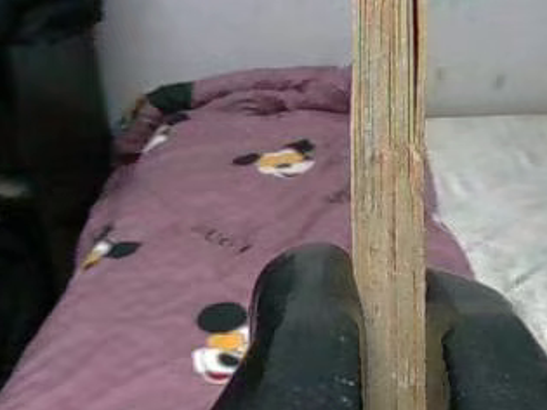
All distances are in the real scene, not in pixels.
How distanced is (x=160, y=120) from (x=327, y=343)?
131.2cm

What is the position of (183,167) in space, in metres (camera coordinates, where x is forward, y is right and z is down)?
(1.145, -0.142, -0.058)

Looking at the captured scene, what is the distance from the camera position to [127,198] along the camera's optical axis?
42.39 inches

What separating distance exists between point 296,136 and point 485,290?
1.14m

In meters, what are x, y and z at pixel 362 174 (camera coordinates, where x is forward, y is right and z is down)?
(0.087, 0.011, -0.004)

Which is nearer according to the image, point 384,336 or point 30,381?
point 384,336

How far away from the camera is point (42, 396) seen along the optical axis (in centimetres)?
67.4

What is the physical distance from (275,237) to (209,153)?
321 millimetres

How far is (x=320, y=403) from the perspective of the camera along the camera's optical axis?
6.2 cm

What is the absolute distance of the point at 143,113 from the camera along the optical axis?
4.503 ft

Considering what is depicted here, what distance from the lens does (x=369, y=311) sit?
0.262 feet

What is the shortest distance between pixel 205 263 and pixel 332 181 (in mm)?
271

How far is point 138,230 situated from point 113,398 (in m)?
0.34

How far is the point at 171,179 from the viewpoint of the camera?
110.7cm

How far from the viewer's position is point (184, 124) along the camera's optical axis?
1.31 meters

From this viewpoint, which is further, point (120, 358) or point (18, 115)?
point (18, 115)

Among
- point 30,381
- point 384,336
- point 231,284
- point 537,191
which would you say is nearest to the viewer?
point 384,336

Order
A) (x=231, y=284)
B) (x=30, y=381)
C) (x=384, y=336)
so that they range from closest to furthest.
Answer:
(x=384, y=336) < (x=30, y=381) < (x=231, y=284)

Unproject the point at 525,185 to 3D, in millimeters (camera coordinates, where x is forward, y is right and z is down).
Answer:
(1075, 393, -31)

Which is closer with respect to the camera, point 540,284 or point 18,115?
point 540,284

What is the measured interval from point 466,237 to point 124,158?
29.21 inches

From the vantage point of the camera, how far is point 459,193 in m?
1.06

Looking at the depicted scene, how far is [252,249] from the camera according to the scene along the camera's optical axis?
89.6 cm
